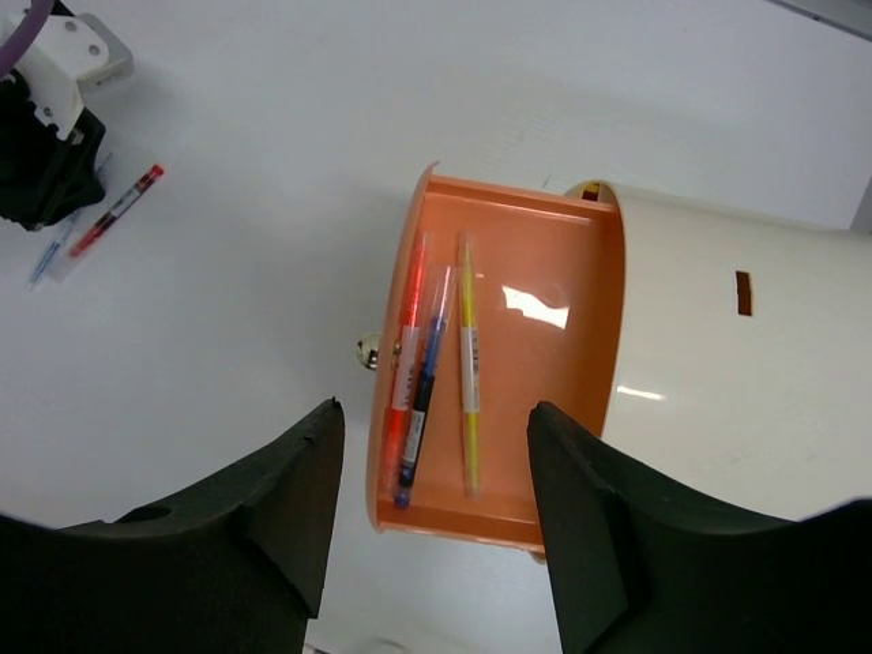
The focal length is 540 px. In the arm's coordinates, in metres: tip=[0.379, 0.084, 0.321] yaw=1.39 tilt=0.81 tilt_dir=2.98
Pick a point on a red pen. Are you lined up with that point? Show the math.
Red pen: at (403, 378)
Where the gripper would land if it went straight down: (443, 359)
Offset right in the picture ≈ -0.022 m
Offset up in the picture ≈ -0.011 m
Picture right, in the arm's axes = (cos(yaw), sin(yaw)) = (cos(1.39), sin(1.39)) = (0.180, 0.984)
Picture up, in the arm's axes = (-sin(yaw), cos(yaw)) = (-0.984, 0.180)
Move = offset right × picture right + offset up × picture up = -0.022 × (0.180, 0.984) + (-0.011) × (-0.984, 0.180) = (0.007, -0.024) m
Goal = tip + move = (0.379, 0.084) + (0.007, -0.024) = (0.386, 0.060) m
Distance to move = √(0.007² + (-0.024)²) = 0.025 m
Lined up (within 0.02 m)? 0.025 ≥ 0.02, so no
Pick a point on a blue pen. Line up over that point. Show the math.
Blue pen: at (446, 273)
Where the gripper would land if it went straight down: (443, 359)
Offset right in the picture ≈ 0.001 m
Offset up in the picture ≈ 0.048 m
Picture right, in the arm's axes = (cos(yaw), sin(yaw)) = (cos(1.39), sin(1.39)) = (0.180, 0.984)
Picture up, in the arm's axes = (-sin(yaw), cos(yaw)) = (-0.984, 0.180)
Move = offset right × picture right + offset up × picture up = 0.001 × (0.180, 0.984) + 0.048 × (-0.984, 0.180) = (-0.047, 0.010) m
Goal = tip + move = (0.379, 0.084) + (-0.047, 0.010) = (0.332, 0.094) m
Distance to move = √((-0.047)² + 0.010²) = 0.048 m
Already lined up (within 0.02 m)? 0.048 ≥ 0.02, so no
